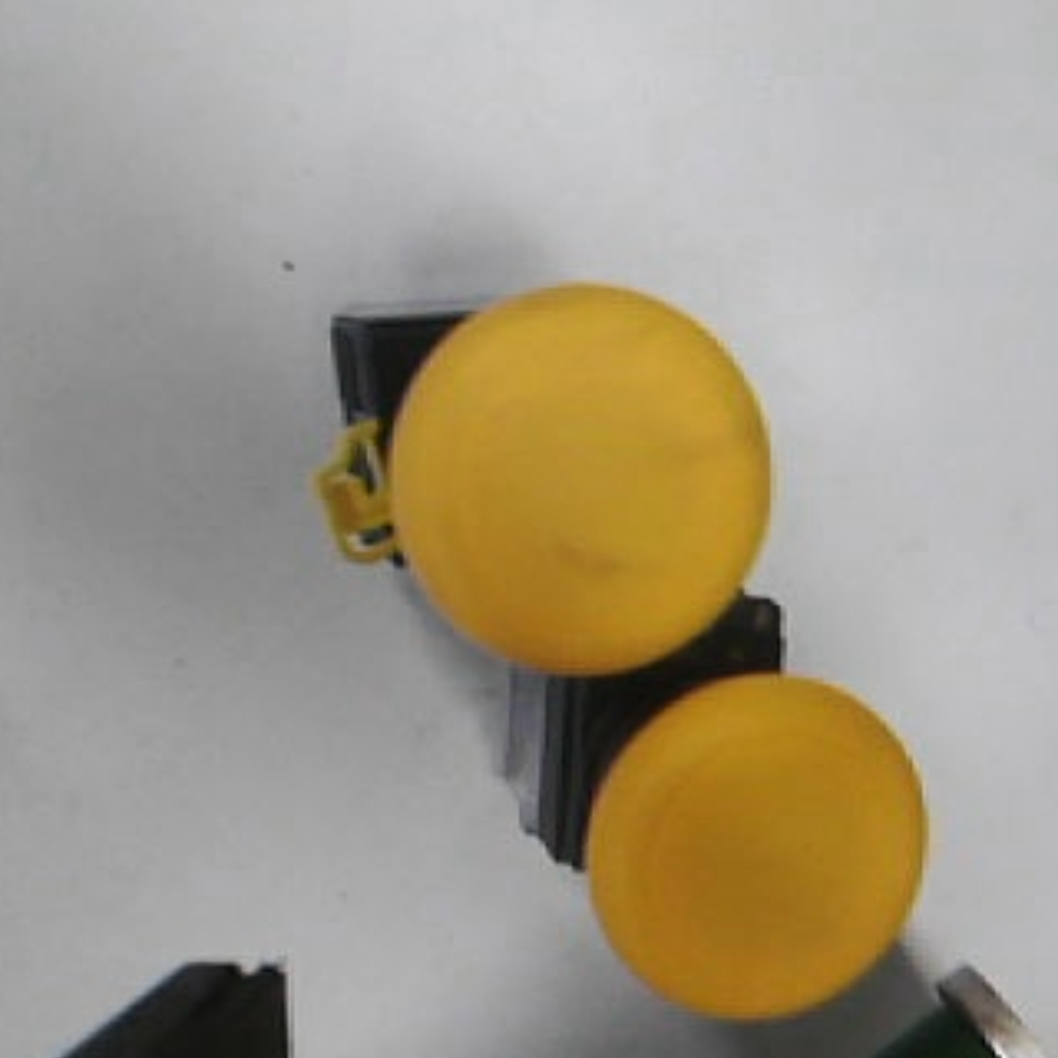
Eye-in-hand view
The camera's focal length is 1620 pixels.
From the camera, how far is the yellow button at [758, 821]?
Looks like 18 cm.
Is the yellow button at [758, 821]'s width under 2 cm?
No.
